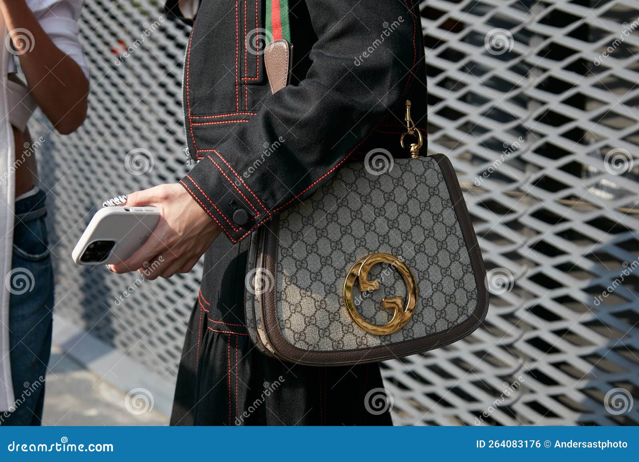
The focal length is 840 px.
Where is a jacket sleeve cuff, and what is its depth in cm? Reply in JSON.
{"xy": [225, 196], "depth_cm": 97.7}
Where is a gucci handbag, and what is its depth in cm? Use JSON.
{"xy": [365, 258], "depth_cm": 102.1}
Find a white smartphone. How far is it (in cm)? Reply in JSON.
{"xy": [115, 234], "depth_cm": 94.9}
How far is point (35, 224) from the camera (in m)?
1.29
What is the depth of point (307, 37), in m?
1.05
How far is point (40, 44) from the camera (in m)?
1.23
